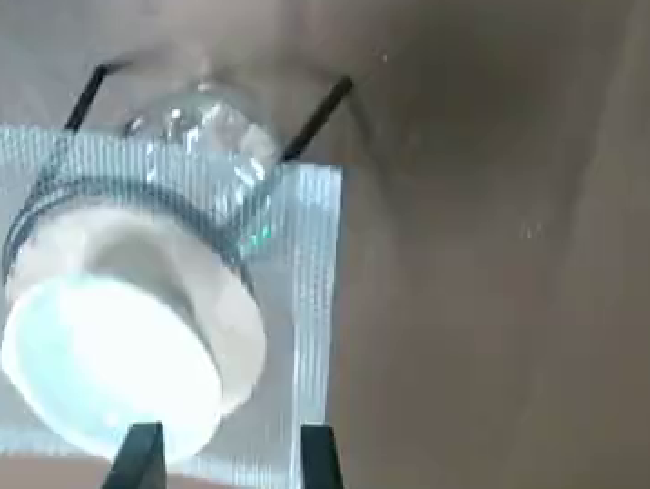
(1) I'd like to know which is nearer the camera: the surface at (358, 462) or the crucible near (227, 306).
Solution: The crucible near (227, 306).
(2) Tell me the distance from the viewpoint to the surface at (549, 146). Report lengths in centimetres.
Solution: Roughly 30.7 centimetres.
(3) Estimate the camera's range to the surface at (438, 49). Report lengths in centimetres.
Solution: I'd say 29.0 centimetres.
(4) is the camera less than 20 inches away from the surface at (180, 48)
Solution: Yes.
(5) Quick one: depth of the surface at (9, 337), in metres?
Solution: 0.192 metres or so.
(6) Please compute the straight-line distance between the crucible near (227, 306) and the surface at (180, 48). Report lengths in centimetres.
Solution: The distance is about 15.1 centimetres.
